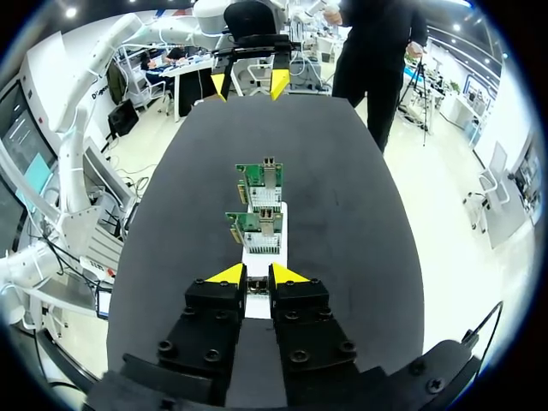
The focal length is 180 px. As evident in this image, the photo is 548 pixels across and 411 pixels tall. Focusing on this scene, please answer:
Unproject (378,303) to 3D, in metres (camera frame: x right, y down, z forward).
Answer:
(0.203, 0.184, 0.236)

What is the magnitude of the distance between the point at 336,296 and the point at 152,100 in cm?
430.1

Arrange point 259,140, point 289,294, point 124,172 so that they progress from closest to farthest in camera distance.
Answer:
1. point 289,294
2. point 259,140
3. point 124,172

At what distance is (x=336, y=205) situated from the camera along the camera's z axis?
35.9cm

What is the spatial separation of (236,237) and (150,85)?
308.7 cm

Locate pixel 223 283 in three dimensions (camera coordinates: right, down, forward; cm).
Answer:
(-2.1, 4.4, 8.7)

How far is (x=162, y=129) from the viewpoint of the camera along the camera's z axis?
6.911 feet

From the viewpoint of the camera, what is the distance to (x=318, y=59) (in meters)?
1.942

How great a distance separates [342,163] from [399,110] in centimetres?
297.5

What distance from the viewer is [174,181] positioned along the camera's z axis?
444 millimetres

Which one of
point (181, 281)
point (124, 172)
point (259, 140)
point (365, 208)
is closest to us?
point (181, 281)

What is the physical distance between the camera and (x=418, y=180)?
4.275 feet

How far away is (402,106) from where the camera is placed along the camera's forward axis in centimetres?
216.4

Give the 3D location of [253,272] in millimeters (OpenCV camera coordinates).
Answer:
(-17, 126, 298)

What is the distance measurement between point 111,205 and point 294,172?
4.997 ft

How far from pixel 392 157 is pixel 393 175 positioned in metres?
0.296

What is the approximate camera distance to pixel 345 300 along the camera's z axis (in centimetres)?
25.2

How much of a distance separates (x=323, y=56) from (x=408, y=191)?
4500 mm

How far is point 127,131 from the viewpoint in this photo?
227.4 cm

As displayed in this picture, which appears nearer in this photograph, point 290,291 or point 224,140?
point 290,291

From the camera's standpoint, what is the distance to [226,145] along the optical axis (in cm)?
50.1

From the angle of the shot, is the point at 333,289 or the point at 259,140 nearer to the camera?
the point at 333,289

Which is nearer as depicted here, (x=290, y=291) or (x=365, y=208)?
(x=290, y=291)
